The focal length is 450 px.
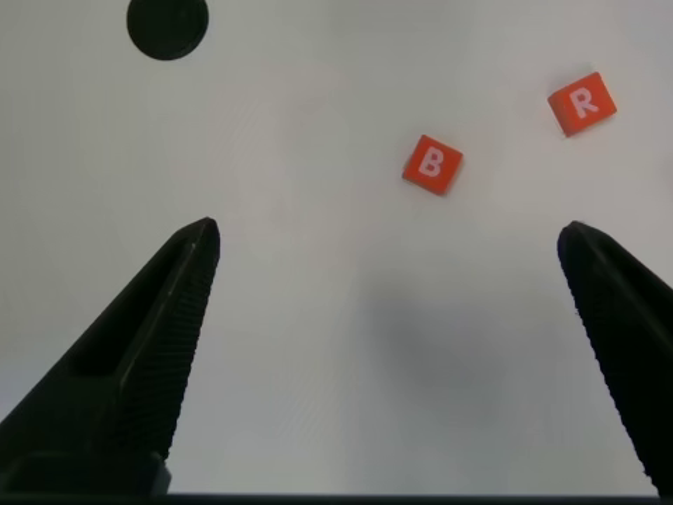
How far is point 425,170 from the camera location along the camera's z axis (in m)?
0.29

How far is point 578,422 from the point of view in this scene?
0.974 feet

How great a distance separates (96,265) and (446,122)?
264mm

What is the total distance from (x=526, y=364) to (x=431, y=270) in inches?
3.54

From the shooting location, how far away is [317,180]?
310mm

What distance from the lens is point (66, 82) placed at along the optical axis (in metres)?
0.33

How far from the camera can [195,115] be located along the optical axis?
0.32 m

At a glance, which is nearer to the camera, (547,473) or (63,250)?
(547,473)

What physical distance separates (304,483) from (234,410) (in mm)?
70

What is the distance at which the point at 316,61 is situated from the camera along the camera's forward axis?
30.9 cm

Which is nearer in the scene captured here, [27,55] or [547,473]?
[547,473]

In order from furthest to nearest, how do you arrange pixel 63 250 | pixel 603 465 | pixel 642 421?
pixel 63 250, pixel 603 465, pixel 642 421

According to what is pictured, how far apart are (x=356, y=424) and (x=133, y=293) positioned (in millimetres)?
249

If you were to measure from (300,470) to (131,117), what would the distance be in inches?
10.76

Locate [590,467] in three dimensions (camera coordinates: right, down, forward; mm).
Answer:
(171, 144, 296)

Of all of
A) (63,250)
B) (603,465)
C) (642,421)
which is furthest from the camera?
(63,250)

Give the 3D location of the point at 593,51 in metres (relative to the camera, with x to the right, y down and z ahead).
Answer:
(0.172, -0.135, 0.294)

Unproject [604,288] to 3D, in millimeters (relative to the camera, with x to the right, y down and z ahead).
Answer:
(59, 8, 97)

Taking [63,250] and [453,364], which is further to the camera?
[63,250]

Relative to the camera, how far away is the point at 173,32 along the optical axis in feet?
1.04

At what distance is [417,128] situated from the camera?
0.30 metres

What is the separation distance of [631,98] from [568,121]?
0.05 meters

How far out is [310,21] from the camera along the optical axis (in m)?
0.31
